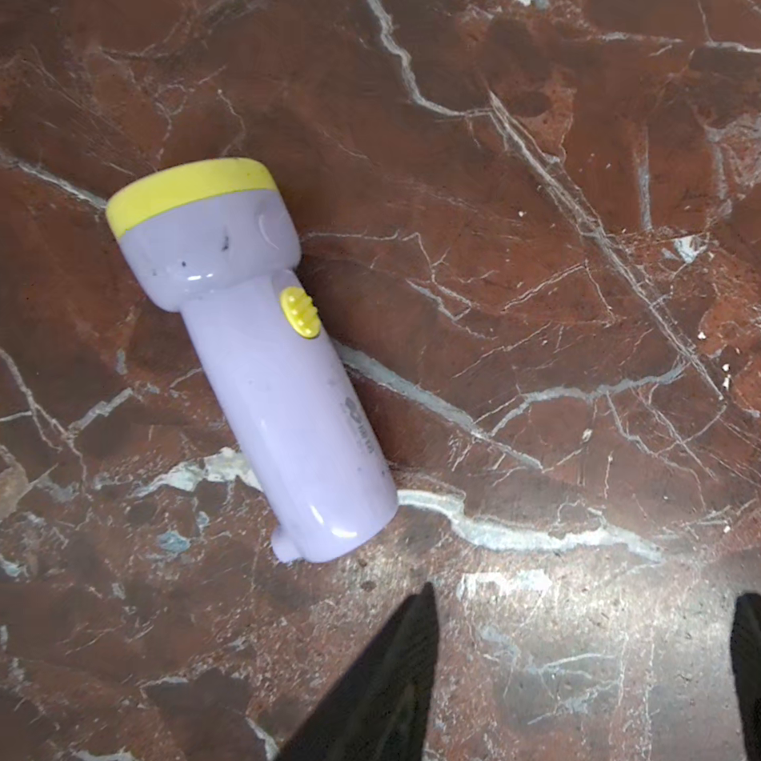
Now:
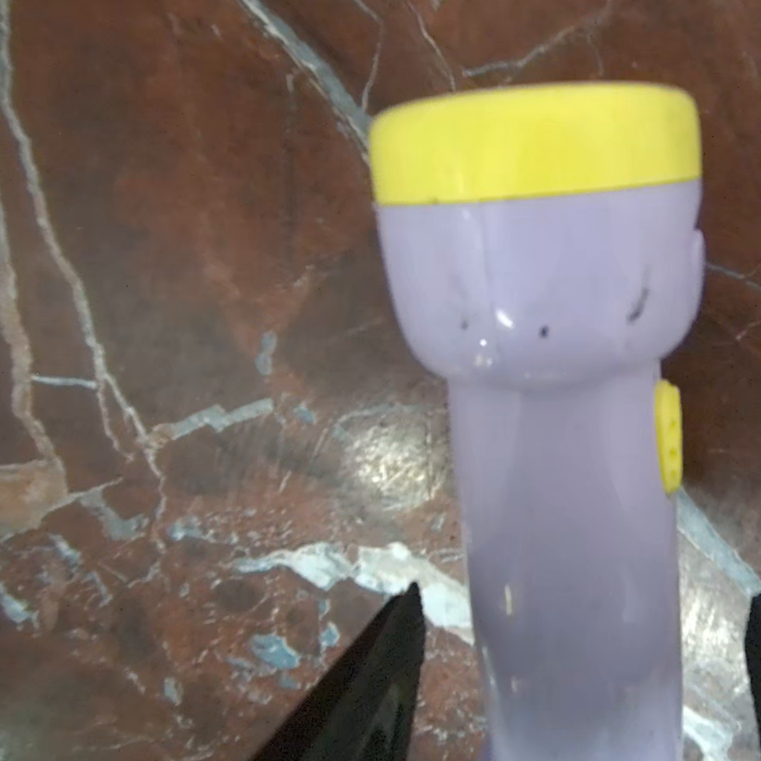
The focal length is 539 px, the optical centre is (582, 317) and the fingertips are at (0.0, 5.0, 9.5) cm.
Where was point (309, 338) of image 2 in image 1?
[142, 345]
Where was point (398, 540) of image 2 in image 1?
[225, 446]
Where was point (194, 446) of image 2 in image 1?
[94, 429]
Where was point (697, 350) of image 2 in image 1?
[352, 280]
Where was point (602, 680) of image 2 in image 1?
[290, 429]
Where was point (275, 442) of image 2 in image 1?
[139, 411]
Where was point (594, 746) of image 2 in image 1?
[307, 483]
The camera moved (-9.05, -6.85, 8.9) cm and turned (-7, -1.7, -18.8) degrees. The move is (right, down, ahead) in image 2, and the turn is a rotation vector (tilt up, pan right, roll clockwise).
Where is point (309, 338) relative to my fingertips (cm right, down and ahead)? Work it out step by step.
In image 1: (142, 345)
Lens distortion: small
With the camera's turn undone = (142, 345) rotated by (7, 1.7, 18.8) degrees = (185, 140)
Disparity in y = 140 − 338 = -198 px
Pixels from centre = 140 − 317 = -177 px
Depth = (focal length × move down − pixels from centre × move ahead) ÷ disparity = (539 × (-6.85) − (-177) × 8.9) ÷ (-198) = (-3692.15 − (-1575.3)) ÷ (-198) = -2116.85 ÷ (-198) = 10.7 cm
Right of the camera = (x − centre x) × depth ÷ focal length = (309 − 582) × 10.7 ÷ 539 = -5.4 cm
Down from the camera = (y − centre y) × depth ÷ focal length = (338 − 317) × 10.7 ÷ 539 = 0.4 cm
From the fingertips = (right, down, depth) − fingertips = (-5.4, 0.4, 10.7) − (0.0, 5.0, 9.5) = (-5.4, -4.6, 1.2) cm
Between the fingers? no
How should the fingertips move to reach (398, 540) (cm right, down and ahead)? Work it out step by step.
In image 1: (225, 446)
Lens distortion: small
With the camera's turn undone = (225, 446) rotated by (7, 1.7, 18.8) degrees = (239, 262)
Disparity in y = 262 − 540 = -278 px
Pixels from centre = 262 − 317 = -55 px
Depth = (focal length × move down − pixels from centre × move ahead) ÷ disparity = (539 × (-6.85) − (-55) × 8.9) ÷ (-278) = (-3692.15 − (-489.5)) ÷ (-278) = -3202.65 ÷ (-278) = 11.5 cm
Right of the camera ≈ -3.9 cm
Down from the camera ≈ 4.5 cm
From the fingertips = (right, down, depth) − fingertips = (-3.9, 4.5, 11.5) − (0.0, 5.0, 9.5) = (-3.9, -0.5, 2.0) cm
Between the fingers? no
